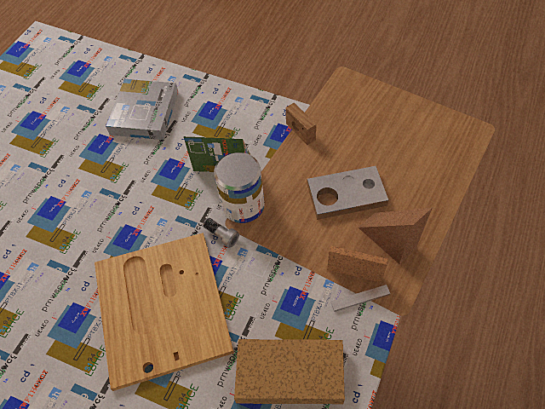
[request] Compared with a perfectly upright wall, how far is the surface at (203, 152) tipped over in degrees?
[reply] 0°
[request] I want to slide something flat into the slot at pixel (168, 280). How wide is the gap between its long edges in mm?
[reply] 20 mm
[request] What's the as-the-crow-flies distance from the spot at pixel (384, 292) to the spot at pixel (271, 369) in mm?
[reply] 217 mm
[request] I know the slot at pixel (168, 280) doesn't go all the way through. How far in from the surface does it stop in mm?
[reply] 8 mm
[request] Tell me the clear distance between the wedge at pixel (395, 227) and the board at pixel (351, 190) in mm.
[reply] 9 mm
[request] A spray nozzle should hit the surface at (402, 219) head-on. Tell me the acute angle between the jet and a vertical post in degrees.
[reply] 54°
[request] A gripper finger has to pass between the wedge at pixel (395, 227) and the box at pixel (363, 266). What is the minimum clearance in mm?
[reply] 37 mm
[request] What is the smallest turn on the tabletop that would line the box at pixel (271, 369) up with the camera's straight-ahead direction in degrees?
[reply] 84°
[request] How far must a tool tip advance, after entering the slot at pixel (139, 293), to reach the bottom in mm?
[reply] 6 mm
